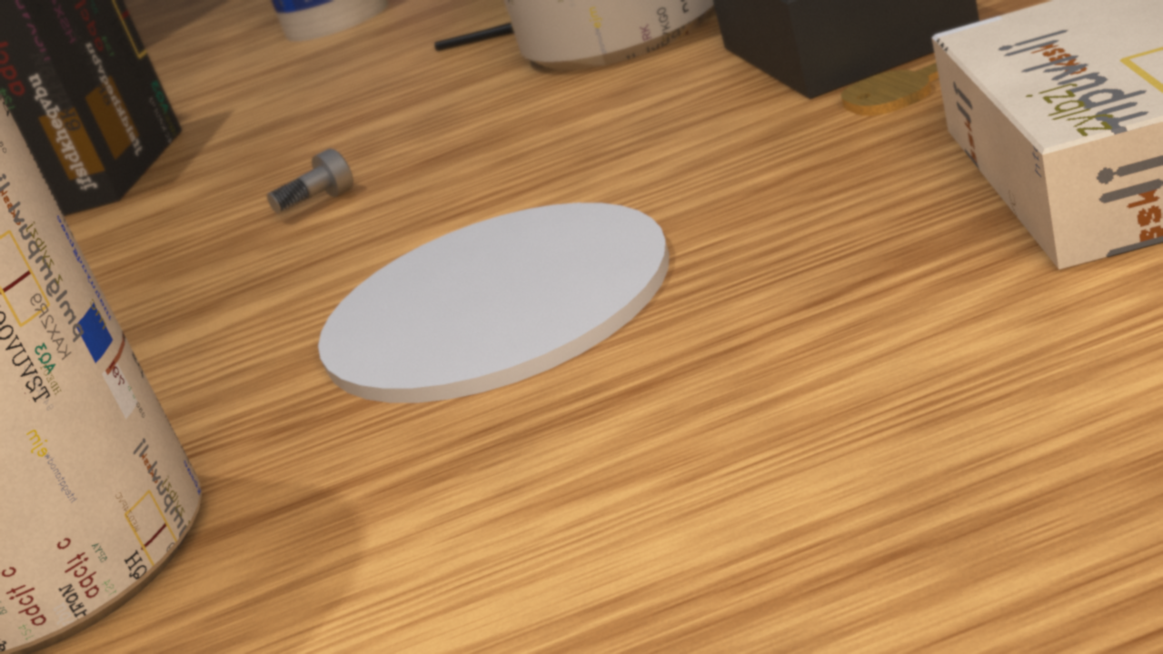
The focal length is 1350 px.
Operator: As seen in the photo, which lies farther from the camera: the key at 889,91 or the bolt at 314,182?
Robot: The bolt.
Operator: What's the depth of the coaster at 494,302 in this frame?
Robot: 33.0 cm.
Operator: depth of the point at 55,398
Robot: 24.8 cm.
